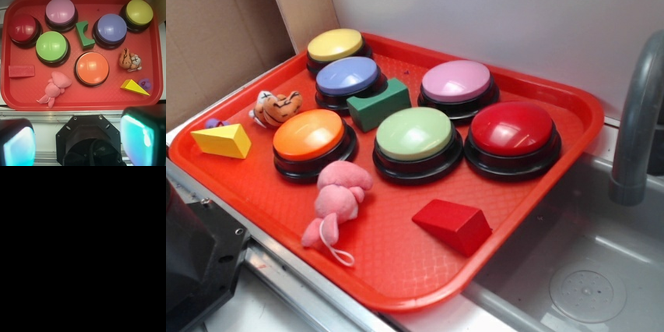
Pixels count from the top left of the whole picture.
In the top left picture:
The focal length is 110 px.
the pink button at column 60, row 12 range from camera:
26.7 cm.
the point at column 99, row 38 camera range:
28.4 cm.
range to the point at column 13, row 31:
25.7 cm.
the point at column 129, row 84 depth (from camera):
27.3 cm.
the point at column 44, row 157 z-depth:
27.3 cm.
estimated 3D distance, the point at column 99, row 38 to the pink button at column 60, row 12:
11.3 cm.
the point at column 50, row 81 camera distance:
27.5 cm.
